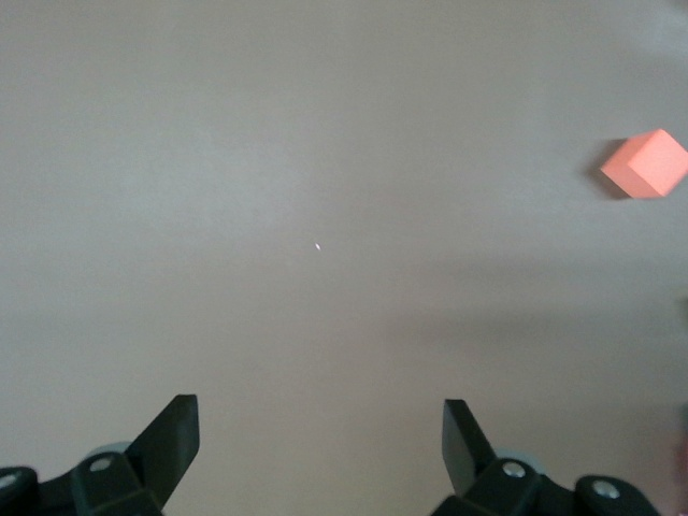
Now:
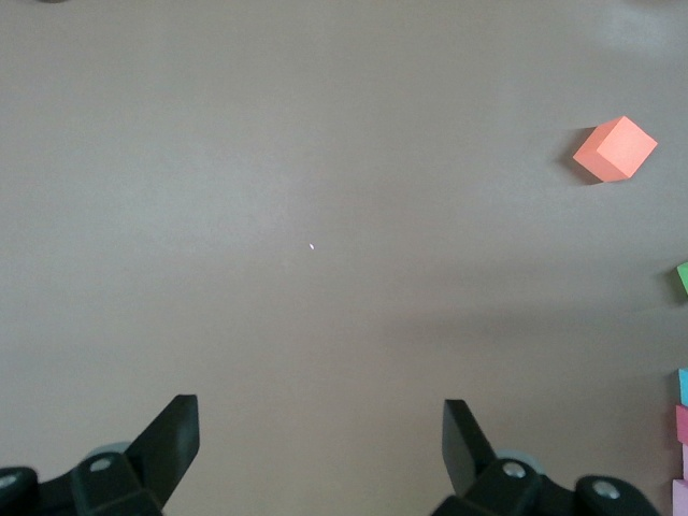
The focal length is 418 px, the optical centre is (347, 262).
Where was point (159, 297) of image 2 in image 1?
[156, 288]
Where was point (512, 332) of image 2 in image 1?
[522, 350]
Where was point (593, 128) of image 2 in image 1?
[626, 140]
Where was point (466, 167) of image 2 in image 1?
[486, 172]
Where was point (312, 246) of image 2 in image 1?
[318, 246]
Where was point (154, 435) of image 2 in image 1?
on the gripper
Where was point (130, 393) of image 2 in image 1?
[120, 386]
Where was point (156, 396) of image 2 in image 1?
[147, 390]
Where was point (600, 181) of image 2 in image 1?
[629, 196]
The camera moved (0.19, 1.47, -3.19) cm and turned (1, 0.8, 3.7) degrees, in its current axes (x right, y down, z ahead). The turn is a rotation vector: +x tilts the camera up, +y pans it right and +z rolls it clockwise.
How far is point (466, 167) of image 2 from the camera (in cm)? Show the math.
Match in image 1: (486, 172)
Lens distortion: small
Without the rotation = (486, 172) rotated by (-1, -0.8, -3.7) degrees = (473, 171)
Disparity in x = 473 - 466 = 7 px, too small to triangulate
Estimated depth ~ 62.9 cm
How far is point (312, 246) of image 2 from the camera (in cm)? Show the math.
Match in image 1: (318, 246)
Lens distortion: small
Without the rotation = (318, 246) rotated by (-1, -0.8, -3.7) degrees = (311, 255)
Disparity in y = 255 - 246 = 9 px, too small to triangulate
Estimated depth ~ 63.6 cm
